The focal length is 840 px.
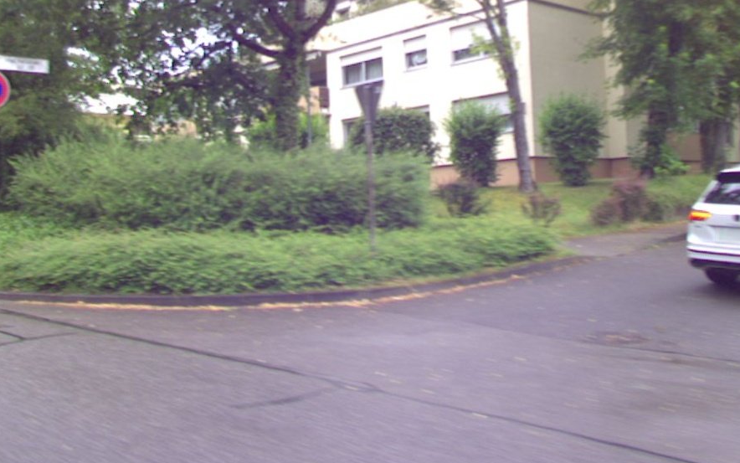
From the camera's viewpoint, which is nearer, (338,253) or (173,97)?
(338,253)

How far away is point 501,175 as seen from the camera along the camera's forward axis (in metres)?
24.4

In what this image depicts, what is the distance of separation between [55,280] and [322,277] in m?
3.46

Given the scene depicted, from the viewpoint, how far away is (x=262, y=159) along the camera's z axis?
13.1 metres

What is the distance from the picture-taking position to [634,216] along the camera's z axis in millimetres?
18611

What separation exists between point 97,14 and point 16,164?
11.4ft

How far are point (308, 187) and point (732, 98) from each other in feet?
52.5

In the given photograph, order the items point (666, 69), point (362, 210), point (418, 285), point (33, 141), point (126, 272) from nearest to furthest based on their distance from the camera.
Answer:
point (126, 272) < point (418, 285) < point (362, 210) < point (33, 141) < point (666, 69)

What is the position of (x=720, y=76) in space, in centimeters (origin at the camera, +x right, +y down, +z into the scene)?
(1028, -442, 2418)

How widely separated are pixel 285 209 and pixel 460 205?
23.2 feet

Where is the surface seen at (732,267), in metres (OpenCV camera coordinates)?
(4.36, 0.41, 10.12)

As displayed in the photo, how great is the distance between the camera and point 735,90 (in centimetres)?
2288

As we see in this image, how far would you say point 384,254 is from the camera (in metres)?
12.3

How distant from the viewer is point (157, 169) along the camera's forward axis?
41.2 feet

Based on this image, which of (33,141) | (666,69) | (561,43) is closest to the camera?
(33,141)

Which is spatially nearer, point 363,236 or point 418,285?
point 418,285

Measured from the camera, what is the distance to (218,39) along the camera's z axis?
58.2 ft

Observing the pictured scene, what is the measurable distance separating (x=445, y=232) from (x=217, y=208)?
3.93 m

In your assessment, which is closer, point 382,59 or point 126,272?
point 126,272

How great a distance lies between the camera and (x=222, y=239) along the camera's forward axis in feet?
39.8

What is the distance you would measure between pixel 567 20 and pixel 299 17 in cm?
1669

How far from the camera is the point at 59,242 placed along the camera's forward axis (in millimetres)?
12681

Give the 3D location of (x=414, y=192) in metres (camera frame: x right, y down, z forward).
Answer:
(0.76, -0.65, 14.11)
